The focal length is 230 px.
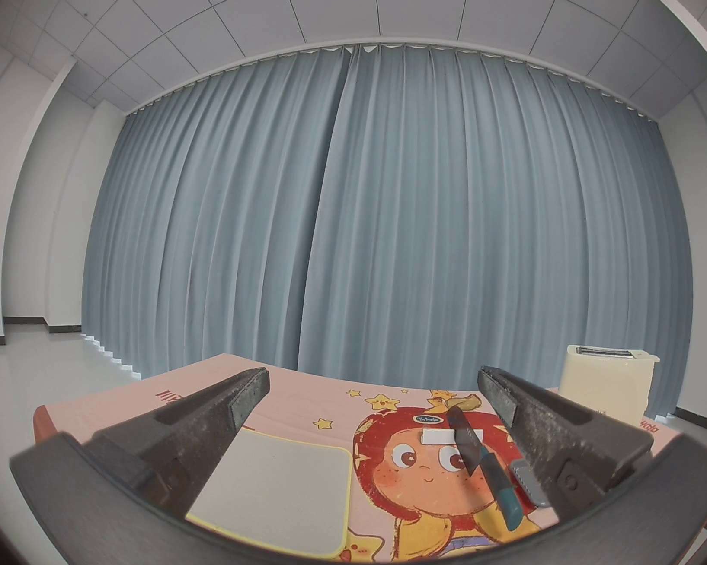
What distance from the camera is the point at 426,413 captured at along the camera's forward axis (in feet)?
1.532

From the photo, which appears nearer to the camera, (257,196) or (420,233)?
(420,233)

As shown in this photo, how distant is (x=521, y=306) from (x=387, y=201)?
3.005 ft

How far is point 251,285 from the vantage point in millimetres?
1261

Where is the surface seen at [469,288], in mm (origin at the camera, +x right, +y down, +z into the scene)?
(576, 36, 1040)

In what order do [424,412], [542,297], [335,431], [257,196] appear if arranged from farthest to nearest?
1. [257,196]
2. [542,297]
3. [424,412]
4. [335,431]

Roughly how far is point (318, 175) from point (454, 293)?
98.0 centimetres

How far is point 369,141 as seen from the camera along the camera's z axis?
3.746 feet

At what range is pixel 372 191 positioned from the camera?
1149mm

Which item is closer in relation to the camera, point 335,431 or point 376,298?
point 335,431

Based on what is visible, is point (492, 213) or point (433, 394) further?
point (492, 213)

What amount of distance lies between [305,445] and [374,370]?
32.92 inches

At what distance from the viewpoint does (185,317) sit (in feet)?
4.357

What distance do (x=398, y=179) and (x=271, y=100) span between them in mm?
1182

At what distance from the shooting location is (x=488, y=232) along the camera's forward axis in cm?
103.9

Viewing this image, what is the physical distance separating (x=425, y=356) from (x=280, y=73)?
227.6 centimetres

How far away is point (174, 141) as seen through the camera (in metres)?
1.475

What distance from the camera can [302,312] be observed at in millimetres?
1139

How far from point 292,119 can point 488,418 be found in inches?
69.43

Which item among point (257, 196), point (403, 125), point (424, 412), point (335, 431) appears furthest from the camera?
point (257, 196)

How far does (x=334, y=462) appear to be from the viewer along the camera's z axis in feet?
0.980

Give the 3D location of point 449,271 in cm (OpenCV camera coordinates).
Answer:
(47.5, -5.2, 106.6)

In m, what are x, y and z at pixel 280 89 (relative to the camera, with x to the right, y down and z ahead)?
(-0.564, -1.416, 1.284)
